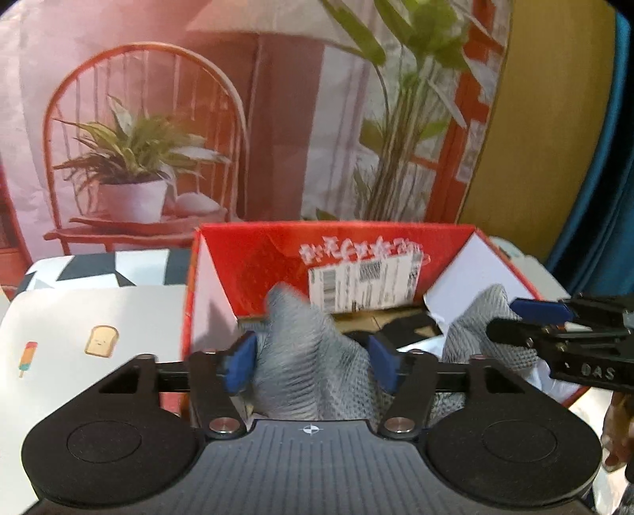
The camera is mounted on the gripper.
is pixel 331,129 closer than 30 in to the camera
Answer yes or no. yes
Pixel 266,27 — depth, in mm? 345 mm
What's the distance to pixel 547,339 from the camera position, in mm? 140 mm
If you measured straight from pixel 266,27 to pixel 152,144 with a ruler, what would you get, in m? 0.269 m
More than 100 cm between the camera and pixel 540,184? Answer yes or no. no
